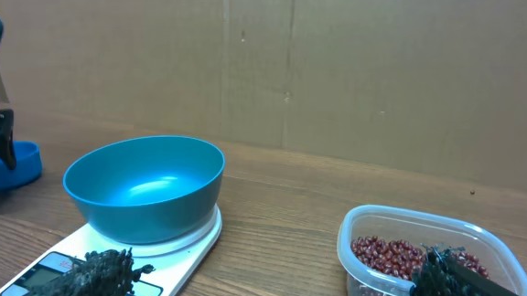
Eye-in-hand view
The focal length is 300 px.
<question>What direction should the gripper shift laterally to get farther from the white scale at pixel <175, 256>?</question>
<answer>Right.</answer>
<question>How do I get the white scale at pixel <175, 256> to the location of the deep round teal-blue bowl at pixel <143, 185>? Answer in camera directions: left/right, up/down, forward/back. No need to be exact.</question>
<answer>Left by 72 mm, then up by 68 mm, then forward by 83 mm.</answer>
